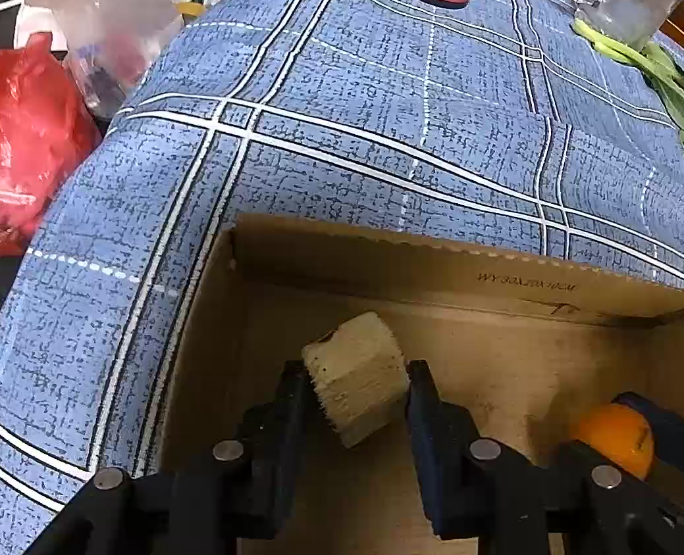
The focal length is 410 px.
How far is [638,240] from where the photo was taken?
18.9cm

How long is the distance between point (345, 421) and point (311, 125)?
120 millimetres

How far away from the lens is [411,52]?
210 mm

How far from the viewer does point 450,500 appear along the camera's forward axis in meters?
0.068

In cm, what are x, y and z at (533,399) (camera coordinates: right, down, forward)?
(7.5, 4.9, 14.2)

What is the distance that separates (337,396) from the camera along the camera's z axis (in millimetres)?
106

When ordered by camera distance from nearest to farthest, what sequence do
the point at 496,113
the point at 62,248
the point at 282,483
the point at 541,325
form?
the point at 282,483
the point at 62,248
the point at 541,325
the point at 496,113

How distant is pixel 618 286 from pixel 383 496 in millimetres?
117

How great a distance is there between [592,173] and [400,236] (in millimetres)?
157

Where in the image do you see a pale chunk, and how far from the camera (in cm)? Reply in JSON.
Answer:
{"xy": [356, 377], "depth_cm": 10.7}

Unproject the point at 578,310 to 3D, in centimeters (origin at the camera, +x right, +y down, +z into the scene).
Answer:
(9.8, 1.4, 14.8)

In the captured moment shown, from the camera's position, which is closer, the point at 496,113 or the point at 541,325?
the point at 541,325

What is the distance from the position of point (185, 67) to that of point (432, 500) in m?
0.203

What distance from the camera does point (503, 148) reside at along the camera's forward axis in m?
0.181

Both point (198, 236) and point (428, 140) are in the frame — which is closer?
point (198, 236)

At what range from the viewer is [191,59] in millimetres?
173

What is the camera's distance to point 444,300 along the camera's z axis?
0.145 metres

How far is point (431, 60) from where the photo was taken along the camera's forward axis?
0.211 m
